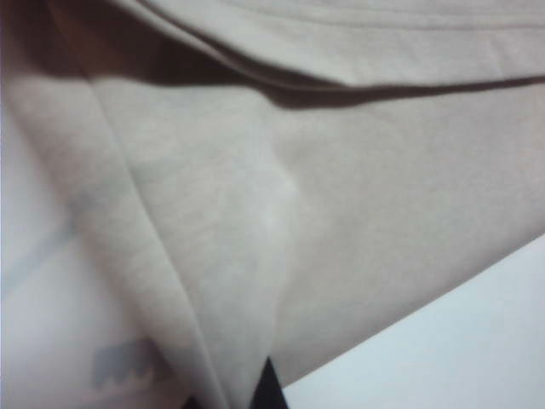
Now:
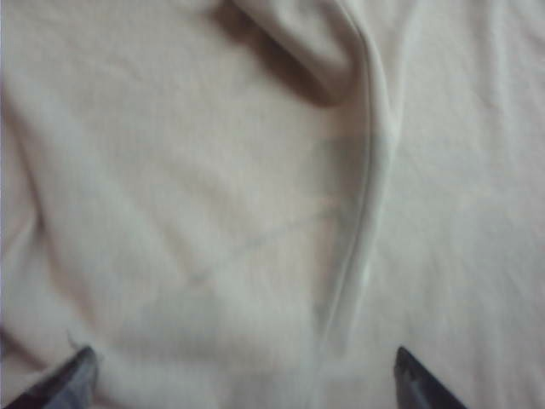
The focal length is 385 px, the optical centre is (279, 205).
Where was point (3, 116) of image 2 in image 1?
out of view
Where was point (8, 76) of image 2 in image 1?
out of view
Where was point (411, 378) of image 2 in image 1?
on the gripper
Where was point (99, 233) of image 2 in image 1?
out of view
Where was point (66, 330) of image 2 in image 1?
out of view
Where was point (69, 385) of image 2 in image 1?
on the gripper
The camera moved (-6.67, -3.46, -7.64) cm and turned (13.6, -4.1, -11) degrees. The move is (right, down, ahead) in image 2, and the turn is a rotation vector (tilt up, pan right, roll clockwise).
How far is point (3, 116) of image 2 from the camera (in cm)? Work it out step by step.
In image 1: out of view, so can't triangulate
Depth by eye ≈ 14.1 cm
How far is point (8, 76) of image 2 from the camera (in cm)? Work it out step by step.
In image 1: out of view, so can't triangulate
Depth by eye ≈ 14.4 cm
